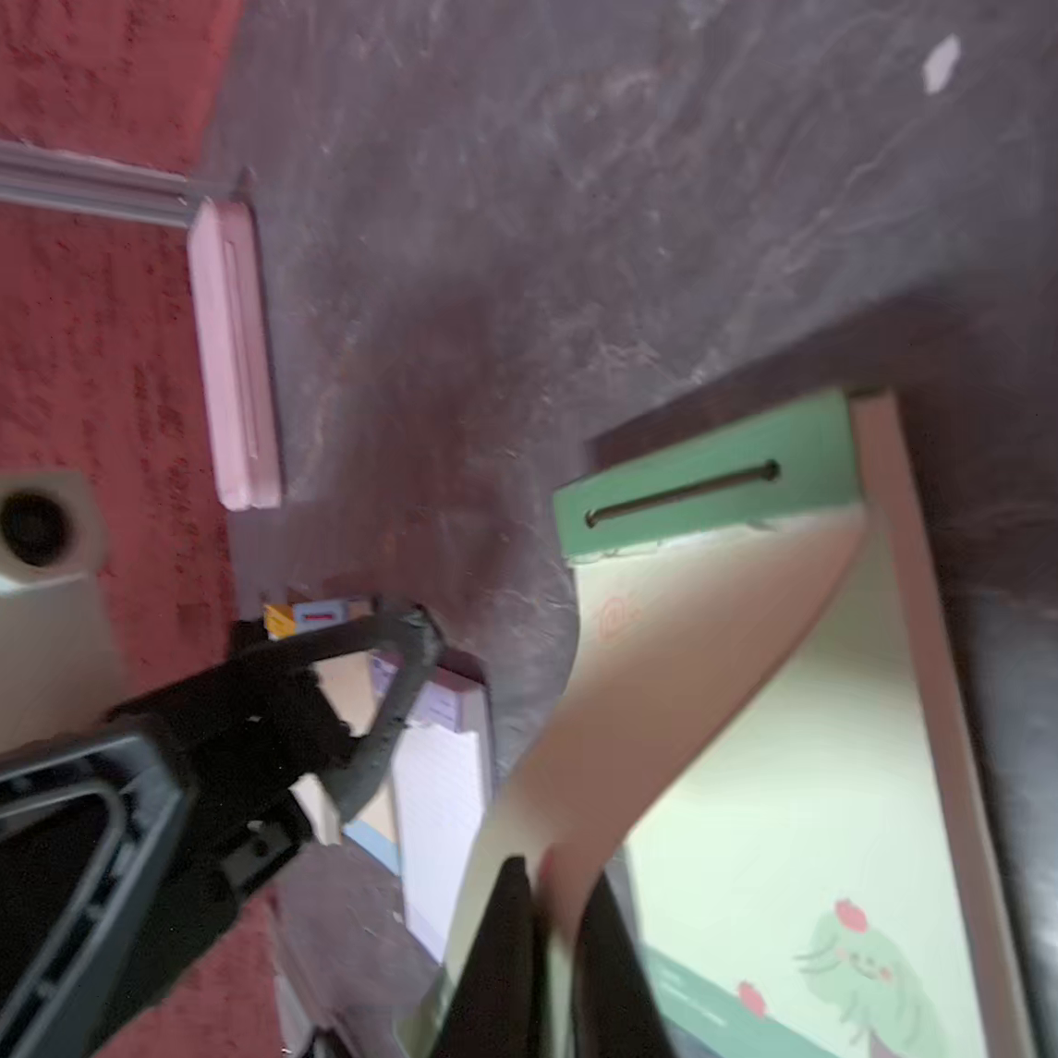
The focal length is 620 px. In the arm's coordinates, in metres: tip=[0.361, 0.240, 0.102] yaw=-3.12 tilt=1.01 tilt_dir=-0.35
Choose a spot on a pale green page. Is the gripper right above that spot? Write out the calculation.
Pale green page: at (790, 868)
Spot straight below the gripper: (812, 769)
Error right in the picture ~ -0.004 m
Error up in the picture ~ -0.025 m
Picture right, in the arm's axes = (cos(yaw), sin(yaw)) = (cos(-3.12), sin(-3.12)) = (-1.000, -0.022)
Picture up, in the arm's axes = (-sin(yaw), cos(yaw)) = (0.022, -1.000)
Move = error right * picture right + error up * picture up = -0.004 * (-1.000, -0.022) + (-0.025) * (0.022, -1.000) = (0.003, 0.025) m
Target = tip + move = (0.361, 0.240) + (0.003, 0.025) = (0.364, 0.265) m
Length of the move = sqrt(0.003**2 + 0.025**2) = 0.025 m
Lined up (within 0.02 m)? 0.025 >= 0.02, so no
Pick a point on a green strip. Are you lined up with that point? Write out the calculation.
Green strip: at (796, 436)
Spot straight below the gripper: (812, 769)
Error right in the picture ~ -0.001 m
Error up in the picture ~ 0.065 m
Picture right, in the arm's axes = (cos(yaw), sin(yaw)) = (cos(-3.12), sin(-3.12)) = (-1.000, -0.022)
Picture up, in the arm's axes = (-sin(yaw), cos(yaw)) = (0.022, -1.000)
Move = error right * picture right + error up * picture up = -0.001 * (-1.000, -0.022) + 0.065 * (0.022, -1.000) = (0.002, -0.065) m
Target = tip + move = (0.361, 0.240) + (0.002, -0.065) = (0.363, 0.175) m
Length of the move = sqrt(0.002**2 + (-0.065)**2) = 0.065 m
Lined up (within 0.02 m)? 0.065 >= 0.02, so no
